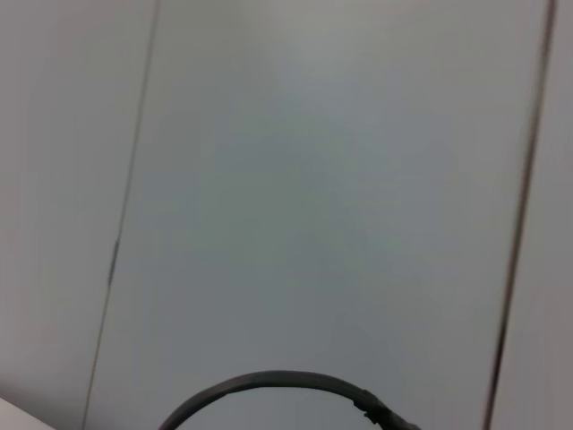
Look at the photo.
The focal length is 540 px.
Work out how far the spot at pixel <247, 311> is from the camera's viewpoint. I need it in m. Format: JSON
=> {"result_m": 0.49}
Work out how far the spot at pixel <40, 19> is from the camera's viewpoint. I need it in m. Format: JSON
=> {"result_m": 0.64}
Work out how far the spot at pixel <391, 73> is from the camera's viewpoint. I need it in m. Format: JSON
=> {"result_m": 0.44}
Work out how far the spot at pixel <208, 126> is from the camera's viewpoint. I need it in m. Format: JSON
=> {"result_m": 0.53}
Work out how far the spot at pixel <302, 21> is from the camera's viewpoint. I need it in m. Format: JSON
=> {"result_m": 0.48}
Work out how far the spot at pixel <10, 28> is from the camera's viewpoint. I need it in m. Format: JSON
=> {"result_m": 0.67}
